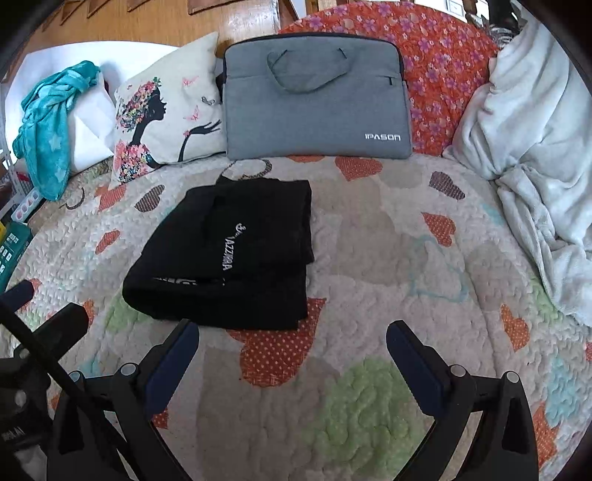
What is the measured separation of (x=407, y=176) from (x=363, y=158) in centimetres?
9.0

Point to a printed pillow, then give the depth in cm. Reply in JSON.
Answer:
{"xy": [167, 107], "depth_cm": 36.9}

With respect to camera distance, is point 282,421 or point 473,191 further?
point 473,191

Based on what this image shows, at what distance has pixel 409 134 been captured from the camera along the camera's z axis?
1.154 feet

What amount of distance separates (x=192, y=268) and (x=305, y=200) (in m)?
0.134

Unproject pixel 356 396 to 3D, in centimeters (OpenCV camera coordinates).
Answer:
(4.7, 10.4, 14.1)

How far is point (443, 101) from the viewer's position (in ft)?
1.168

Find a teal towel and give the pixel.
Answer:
[47,122]

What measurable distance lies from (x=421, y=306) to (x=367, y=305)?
55mm

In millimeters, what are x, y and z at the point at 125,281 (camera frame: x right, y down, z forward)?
(-160, 25, 175)

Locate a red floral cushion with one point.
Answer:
(444,67)

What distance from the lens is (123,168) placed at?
0.418m

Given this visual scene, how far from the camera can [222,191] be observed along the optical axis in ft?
0.812

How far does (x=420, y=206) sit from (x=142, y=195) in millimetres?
513

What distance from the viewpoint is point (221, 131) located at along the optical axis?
0.410 metres

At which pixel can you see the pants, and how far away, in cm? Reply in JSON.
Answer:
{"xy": [228, 254], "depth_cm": 18.6}

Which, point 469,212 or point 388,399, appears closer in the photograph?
point 388,399

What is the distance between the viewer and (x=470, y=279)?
20.2cm

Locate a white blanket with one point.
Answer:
(529, 148)

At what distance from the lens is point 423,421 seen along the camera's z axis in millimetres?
115

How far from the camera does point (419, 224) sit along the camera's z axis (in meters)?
0.265

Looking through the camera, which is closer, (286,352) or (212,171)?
(286,352)

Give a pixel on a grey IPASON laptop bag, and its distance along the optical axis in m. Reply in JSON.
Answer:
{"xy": [313, 96], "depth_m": 0.357}
